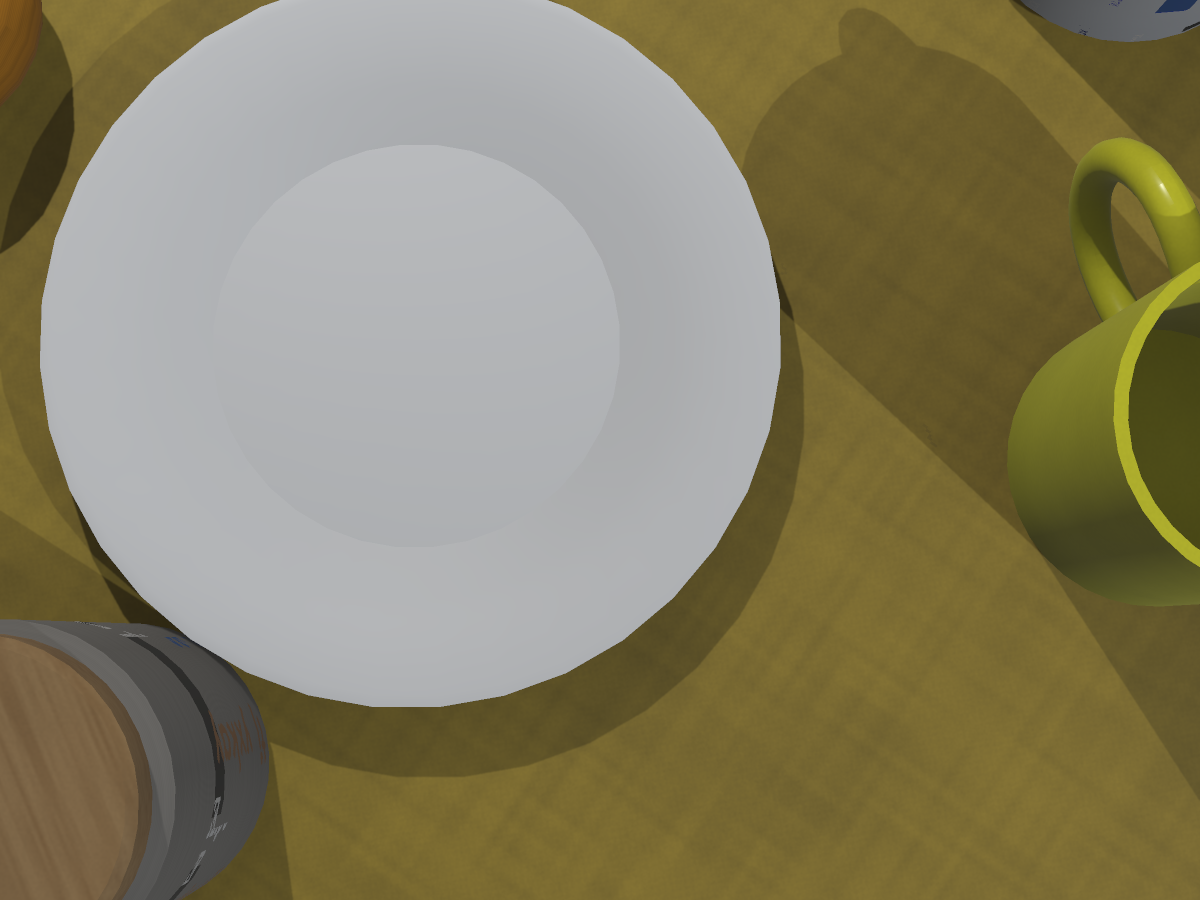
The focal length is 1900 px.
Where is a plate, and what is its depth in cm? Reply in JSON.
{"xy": [410, 345], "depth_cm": 48.9}
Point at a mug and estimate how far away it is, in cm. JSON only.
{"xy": [1087, 402], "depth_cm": 41.1}
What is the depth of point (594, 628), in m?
0.467
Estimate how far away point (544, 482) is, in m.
0.485
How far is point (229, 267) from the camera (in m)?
0.490
